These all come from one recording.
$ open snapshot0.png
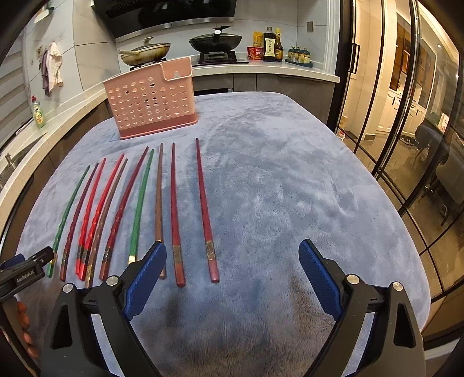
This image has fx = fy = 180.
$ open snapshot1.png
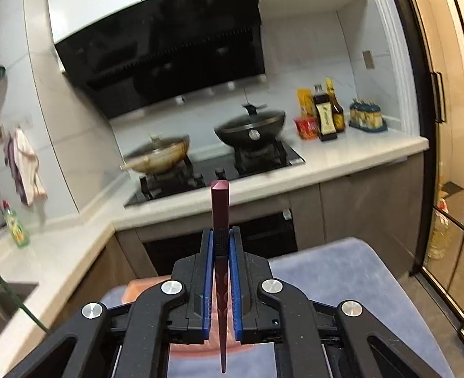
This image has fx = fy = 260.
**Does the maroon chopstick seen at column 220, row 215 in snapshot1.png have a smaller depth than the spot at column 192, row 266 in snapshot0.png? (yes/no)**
yes

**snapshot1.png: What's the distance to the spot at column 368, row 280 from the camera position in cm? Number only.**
43.4

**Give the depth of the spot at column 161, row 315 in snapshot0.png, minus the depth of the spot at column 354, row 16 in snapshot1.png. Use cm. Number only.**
-88.0

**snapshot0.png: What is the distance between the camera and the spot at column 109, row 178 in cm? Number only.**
24.7

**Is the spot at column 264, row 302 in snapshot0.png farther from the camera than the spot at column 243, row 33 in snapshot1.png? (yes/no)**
no

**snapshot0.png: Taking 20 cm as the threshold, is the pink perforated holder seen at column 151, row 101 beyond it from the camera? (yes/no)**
yes

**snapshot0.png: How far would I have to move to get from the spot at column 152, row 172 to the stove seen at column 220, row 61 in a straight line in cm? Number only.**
94.3

